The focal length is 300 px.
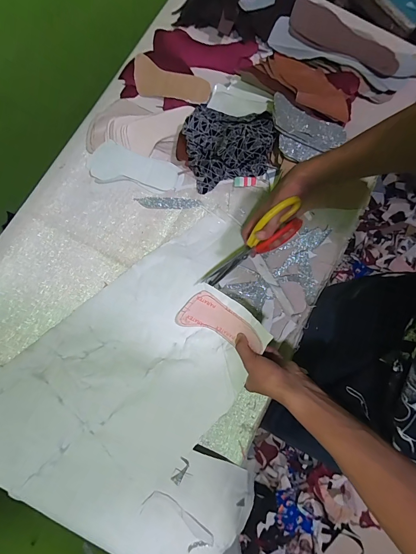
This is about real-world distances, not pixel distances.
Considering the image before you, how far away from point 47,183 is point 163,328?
37.1 centimetres

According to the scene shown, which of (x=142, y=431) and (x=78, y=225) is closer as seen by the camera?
(x=142, y=431)

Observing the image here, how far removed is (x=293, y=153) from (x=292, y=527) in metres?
1.396

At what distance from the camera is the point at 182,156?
1.929 feet

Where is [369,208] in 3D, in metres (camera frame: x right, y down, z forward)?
(0.789, -0.335, 1.451)

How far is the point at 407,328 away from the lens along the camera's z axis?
0.346 metres

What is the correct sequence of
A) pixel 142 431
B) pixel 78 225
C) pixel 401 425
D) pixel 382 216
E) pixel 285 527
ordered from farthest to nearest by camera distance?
pixel 382 216 > pixel 285 527 > pixel 78 225 > pixel 142 431 > pixel 401 425

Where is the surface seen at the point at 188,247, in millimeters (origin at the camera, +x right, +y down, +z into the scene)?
(-38, -58, 580)

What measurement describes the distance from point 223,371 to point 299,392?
0.466 ft

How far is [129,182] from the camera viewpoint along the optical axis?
1.970 ft

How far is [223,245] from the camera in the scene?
580 mm

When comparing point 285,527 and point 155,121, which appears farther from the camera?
point 285,527

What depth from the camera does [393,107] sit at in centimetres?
67.8

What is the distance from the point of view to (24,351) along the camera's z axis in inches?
21.27

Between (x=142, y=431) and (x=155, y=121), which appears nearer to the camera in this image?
(x=142, y=431)

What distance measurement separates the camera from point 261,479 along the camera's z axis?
1.193 m

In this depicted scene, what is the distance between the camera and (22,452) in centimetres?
50.5

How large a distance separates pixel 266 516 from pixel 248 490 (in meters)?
0.879

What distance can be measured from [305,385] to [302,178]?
30.5 centimetres

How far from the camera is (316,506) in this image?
1.205m

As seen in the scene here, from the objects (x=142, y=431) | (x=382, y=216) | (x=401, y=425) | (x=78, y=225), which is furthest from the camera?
(x=382, y=216)

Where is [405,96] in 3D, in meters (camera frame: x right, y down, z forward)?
(0.445, -0.408, 0.670)

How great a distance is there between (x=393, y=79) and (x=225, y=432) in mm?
811
